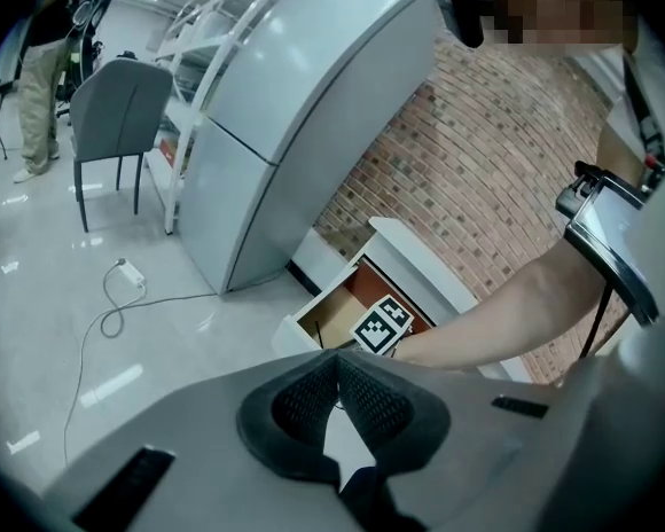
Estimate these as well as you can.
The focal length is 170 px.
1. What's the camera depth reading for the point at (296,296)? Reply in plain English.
Roughly 1136 mm from the viewpoint.
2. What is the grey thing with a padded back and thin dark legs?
A chair
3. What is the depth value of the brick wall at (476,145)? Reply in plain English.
The depth is 622 mm.
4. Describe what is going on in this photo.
Someone is reaching an arm toward an open drawer, where there is a white object with black square patterns on it. A tall fridge-like unit, a chair and a white shelf stand on a shiny floor, and another person is standing at the top left. The dark jaws of a gripper are in the foreground.
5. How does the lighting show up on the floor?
Bright lights leave white reflections on the glossy floor.
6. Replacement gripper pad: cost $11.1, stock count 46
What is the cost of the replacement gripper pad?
$11.1
